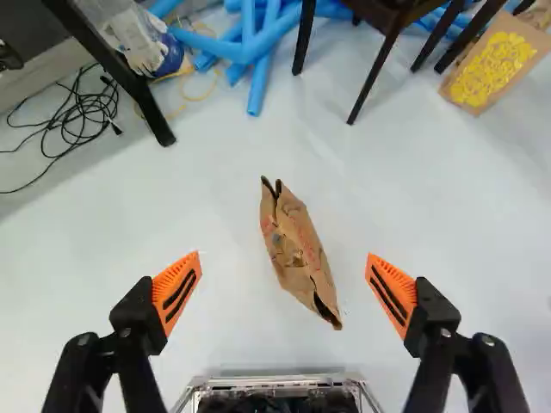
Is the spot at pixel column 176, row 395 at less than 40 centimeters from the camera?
No.
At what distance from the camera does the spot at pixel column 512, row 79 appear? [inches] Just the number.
30.4
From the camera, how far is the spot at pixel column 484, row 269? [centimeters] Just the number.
79.5
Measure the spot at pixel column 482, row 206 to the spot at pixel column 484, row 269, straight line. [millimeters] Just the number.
262
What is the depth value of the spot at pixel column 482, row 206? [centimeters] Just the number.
85.2
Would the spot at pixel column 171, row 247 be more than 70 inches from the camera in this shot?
No.
